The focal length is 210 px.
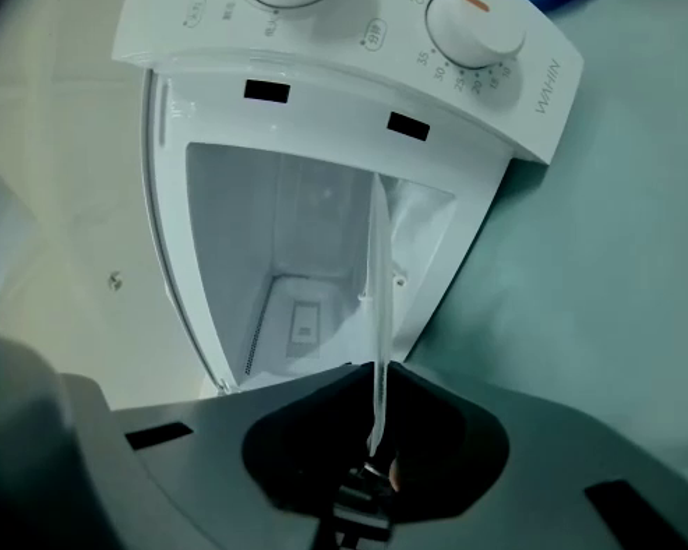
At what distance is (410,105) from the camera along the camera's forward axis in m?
0.090

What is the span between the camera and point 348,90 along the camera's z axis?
86 millimetres

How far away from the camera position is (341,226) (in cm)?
42.2

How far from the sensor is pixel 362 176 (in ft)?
1.189

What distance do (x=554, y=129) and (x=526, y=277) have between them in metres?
0.096

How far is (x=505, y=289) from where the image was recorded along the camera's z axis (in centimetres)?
12.5

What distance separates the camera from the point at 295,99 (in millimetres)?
89

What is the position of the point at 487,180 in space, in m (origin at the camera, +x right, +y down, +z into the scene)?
(0.097, -0.065, 0.115)

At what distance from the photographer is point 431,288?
6.93 inches

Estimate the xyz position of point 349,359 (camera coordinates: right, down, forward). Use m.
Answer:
(0.006, 0.136, 0.331)

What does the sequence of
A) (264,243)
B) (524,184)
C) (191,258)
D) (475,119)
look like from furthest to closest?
(264,243)
(191,258)
(524,184)
(475,119)

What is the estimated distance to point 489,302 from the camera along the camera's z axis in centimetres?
14.0

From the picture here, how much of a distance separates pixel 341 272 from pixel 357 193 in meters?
0.182

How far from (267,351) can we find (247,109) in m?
0.309

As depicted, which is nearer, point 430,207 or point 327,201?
point 430,207

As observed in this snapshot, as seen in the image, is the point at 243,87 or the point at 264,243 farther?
the point at 264,243

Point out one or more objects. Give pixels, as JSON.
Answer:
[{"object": "turntable plate", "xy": [378, 264]}]

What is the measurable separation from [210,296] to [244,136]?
0.430ft
